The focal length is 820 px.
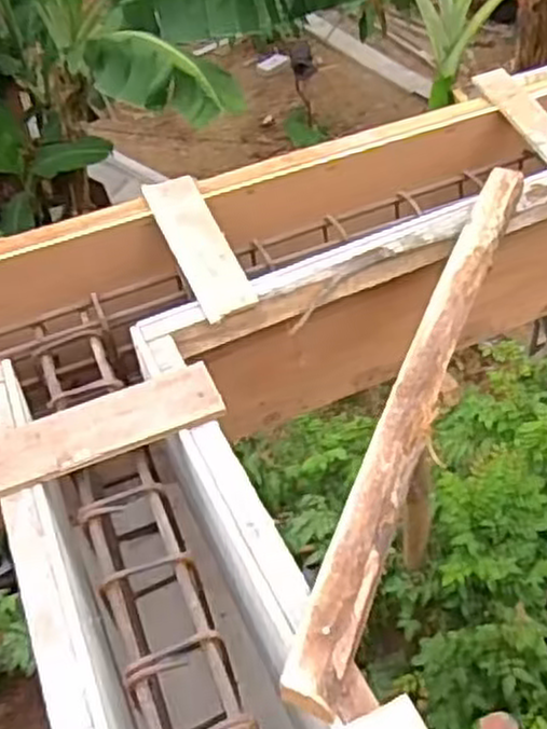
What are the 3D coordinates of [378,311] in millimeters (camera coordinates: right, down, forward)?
(188, -96, 1457)

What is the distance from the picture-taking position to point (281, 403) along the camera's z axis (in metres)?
1.493

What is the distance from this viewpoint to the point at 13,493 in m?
1.029

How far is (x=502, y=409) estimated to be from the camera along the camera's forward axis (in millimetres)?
2387

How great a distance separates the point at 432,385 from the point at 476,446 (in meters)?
1.457

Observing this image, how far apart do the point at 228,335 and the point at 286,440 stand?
5.225 feet

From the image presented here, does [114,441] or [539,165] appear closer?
[114,441]

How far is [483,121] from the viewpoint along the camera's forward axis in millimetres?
1485

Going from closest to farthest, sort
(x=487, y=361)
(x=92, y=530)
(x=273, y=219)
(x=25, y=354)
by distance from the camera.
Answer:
(x=92, y=530) → (x=25, y=354) → (x=273, y=219) → (x=487, y=361)

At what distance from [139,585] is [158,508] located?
21.3 centimetres

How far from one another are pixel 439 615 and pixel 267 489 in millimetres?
720

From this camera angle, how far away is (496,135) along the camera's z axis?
1513 mm

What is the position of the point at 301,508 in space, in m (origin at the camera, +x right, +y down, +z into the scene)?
(0.087, 0.435, 2.535)

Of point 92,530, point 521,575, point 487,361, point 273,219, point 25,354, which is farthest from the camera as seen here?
point 487,361

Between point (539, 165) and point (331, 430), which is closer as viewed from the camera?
point (539, 165)

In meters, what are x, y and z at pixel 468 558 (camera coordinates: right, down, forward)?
(0.480, 0.473, 2.034)

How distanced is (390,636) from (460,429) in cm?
63.8

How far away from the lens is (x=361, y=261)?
1.294 metres

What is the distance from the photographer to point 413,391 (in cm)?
102.8

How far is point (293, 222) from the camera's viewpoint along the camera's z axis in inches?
56.05

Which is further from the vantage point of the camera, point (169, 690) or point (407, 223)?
point (407, 223)

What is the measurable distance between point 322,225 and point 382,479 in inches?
24.46

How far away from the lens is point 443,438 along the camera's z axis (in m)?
2.576
